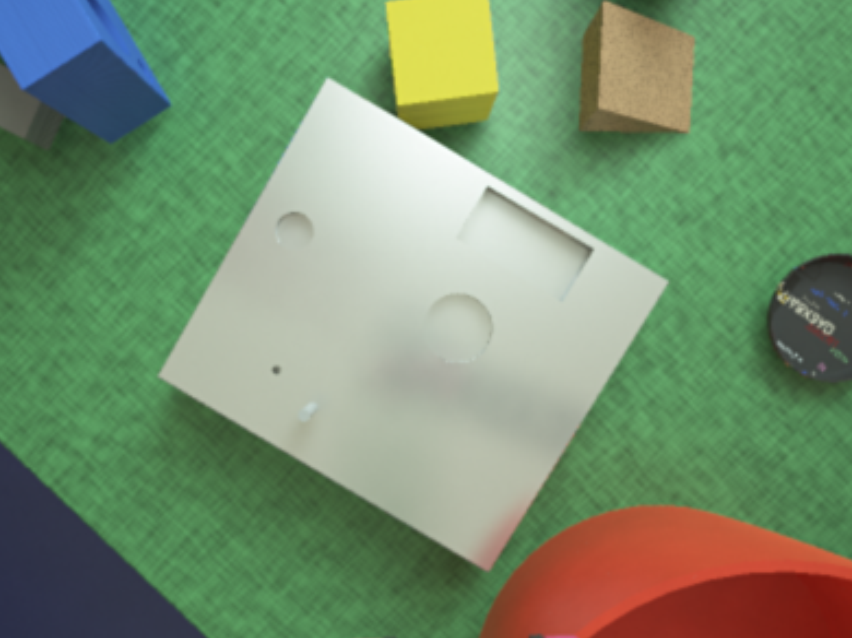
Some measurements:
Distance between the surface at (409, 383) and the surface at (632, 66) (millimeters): 200
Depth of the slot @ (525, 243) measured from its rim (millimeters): 11
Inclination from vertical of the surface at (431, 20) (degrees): 90
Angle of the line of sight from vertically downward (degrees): 1
